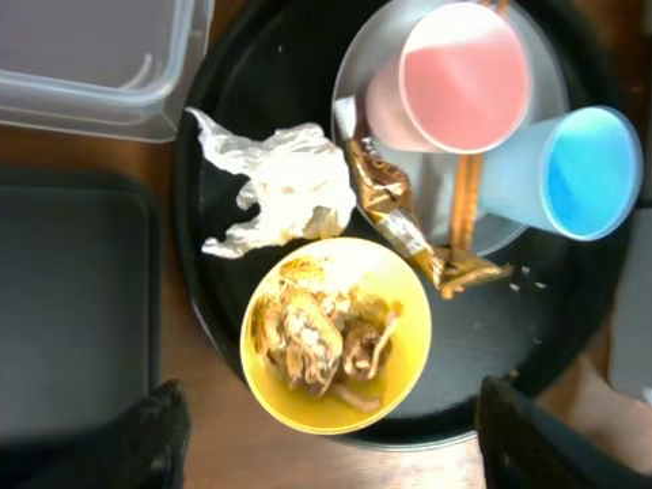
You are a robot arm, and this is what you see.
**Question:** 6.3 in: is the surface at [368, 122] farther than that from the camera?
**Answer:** yes

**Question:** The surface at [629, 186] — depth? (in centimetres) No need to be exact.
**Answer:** 27 cm or so.

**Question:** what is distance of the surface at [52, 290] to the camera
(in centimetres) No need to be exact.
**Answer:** 26 cm from the camera.

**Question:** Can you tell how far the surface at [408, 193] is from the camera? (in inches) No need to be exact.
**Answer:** About 11 in from the camera.

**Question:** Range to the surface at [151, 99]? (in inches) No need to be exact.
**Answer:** 7 in, roughly.

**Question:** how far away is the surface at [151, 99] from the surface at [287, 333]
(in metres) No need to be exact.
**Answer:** Straight line: 0.16 m.

